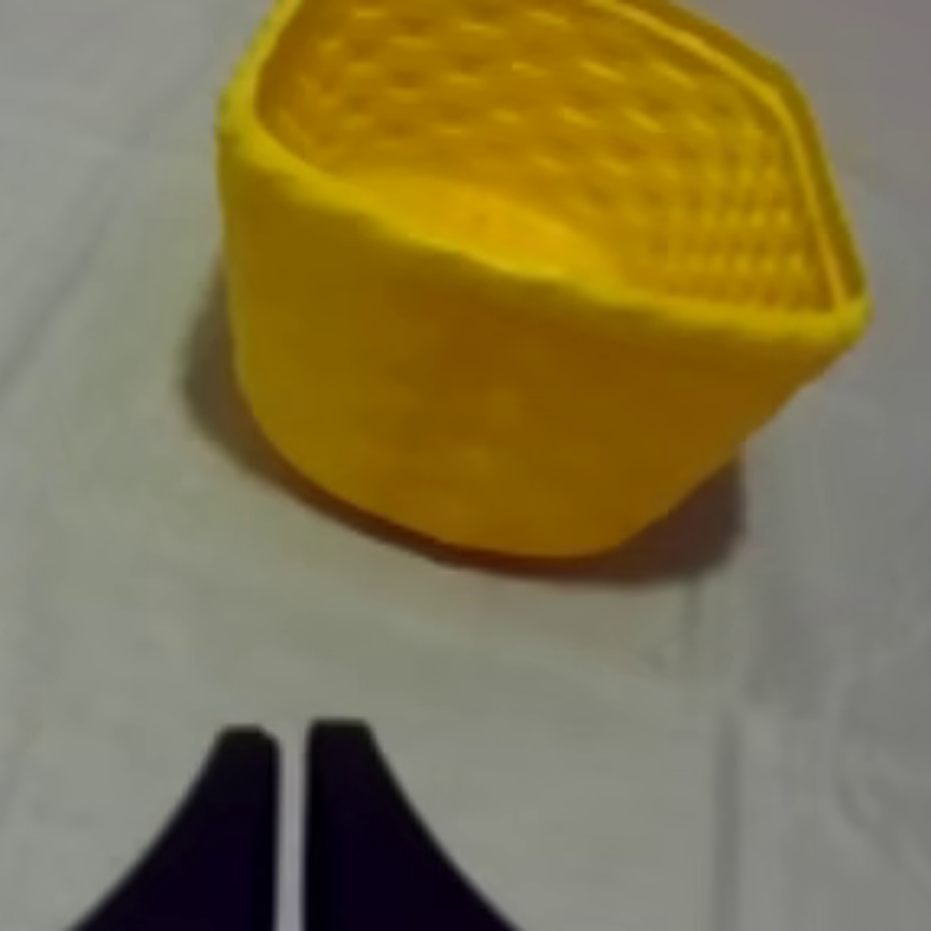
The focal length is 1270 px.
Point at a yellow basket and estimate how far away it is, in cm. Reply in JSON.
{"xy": [549, 280], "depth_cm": 27.6}
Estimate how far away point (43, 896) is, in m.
0.265
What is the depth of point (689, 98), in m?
0.435
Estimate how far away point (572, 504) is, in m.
0.337
